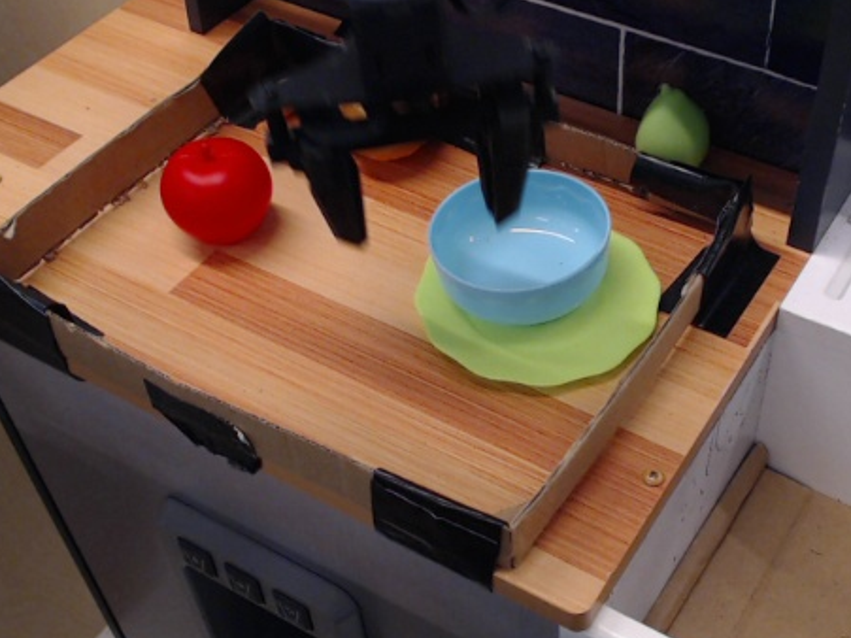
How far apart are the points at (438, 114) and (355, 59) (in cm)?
3.3
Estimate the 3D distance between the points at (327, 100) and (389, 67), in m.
0.03
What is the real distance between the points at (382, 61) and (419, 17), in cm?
2.0
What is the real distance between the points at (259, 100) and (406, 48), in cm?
5.3
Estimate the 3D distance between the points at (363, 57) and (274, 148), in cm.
5.0
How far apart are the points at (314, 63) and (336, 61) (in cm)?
0.8
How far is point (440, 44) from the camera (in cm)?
36.6
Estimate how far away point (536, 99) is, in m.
0.40
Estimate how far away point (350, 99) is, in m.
0.38
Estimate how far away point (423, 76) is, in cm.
37.4
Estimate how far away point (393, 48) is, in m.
0.36
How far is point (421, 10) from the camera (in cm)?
35.5
